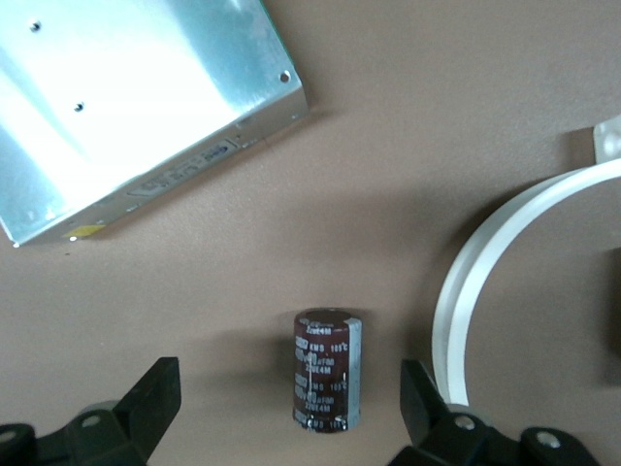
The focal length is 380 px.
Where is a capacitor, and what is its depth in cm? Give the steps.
Position in the image: (328, 368)
Endpoints: (327, 432), (328, 309)
Size in pixels = sqrt((328 - 327)^2 + (432 - 309)^2) = 123 px
Real size: about 5.2 cm
Distance from the camera = focal length * real size / size in pixels = 380 * 5.2 / 123 = 16.1 cm
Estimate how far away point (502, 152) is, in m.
0.172
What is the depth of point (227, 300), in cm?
18.4
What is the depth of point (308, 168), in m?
0.177
